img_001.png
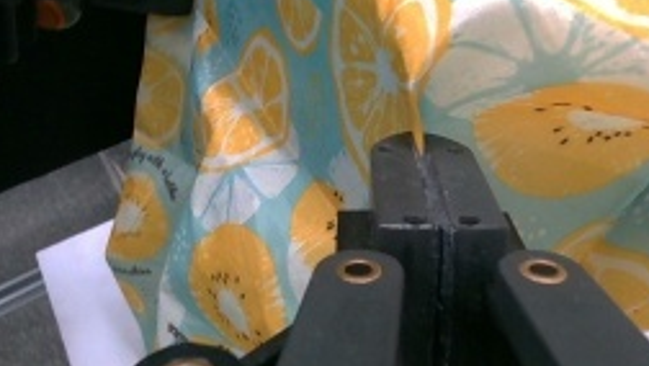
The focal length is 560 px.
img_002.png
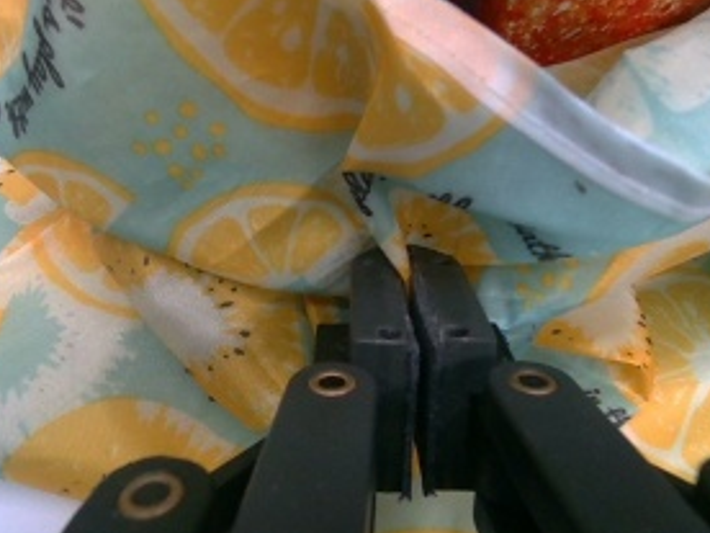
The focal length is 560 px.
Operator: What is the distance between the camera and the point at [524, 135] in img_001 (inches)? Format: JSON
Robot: {"result_in": 5}
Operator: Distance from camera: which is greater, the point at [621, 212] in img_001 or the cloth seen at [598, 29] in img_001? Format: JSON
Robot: {"result": "point at [621, 212] in img_001"}
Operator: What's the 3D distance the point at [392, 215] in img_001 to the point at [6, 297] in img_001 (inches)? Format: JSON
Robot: {"result_in": 54}
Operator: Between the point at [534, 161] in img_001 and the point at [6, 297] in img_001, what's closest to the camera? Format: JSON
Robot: {"result": "point at [534, 161] in img_001"}
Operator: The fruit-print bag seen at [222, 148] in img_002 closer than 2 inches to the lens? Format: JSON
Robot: {"result": false}
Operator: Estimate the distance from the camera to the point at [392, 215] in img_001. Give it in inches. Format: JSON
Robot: {"result_in": 3}
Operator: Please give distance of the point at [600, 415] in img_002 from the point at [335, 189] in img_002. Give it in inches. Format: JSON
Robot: {"result_in": 2}
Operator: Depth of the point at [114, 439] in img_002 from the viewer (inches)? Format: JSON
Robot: {"result_in": 4}
